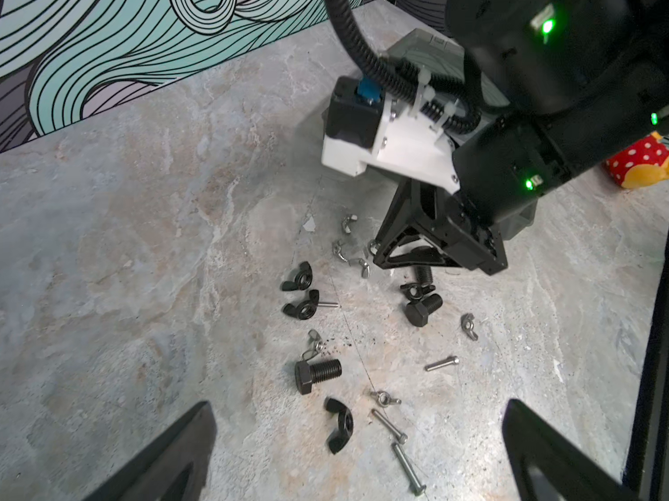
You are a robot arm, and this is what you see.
Operator: Do I correct left or right to get aligned with the thin screw at (399, 435)?
(A) left
(B) right
Robot: (B) right
Operator: If we only count the gripper's forward direction, how far is the black bolt at (310, 374) from the fingertips?
(A) 18.1 cm
(B) 25.9 cm
(C) 12.6 cm
Robot: (C) 12.6 cm
Operator: Please report the left/right offset of the black bolt at (310, 374) from the gripper.
(A) left 4.4 cm
(B) right 4.4 cm
Robot: (A) left 4.4 cm
Operator: Is the gripper going to be short of the thin screw at (399, 435) even after moving 30 cm in the direction it points?
(A) Yes
(B) No
Robot: (B) No
